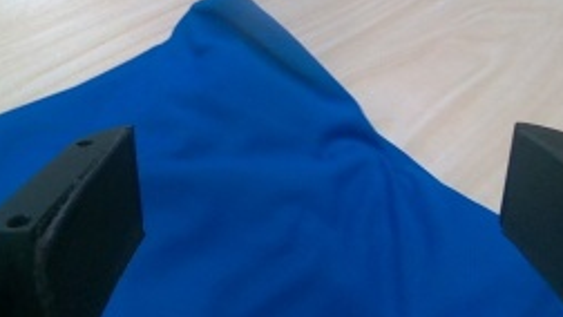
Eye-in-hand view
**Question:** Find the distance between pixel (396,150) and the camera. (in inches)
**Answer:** 8.5

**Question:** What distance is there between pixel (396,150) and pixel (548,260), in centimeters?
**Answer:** 13.6

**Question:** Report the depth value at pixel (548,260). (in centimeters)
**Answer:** 8.3

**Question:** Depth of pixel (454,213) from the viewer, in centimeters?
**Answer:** 18.5

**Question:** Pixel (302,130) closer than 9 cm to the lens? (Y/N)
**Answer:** N

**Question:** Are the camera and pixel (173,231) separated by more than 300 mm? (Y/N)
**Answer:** N

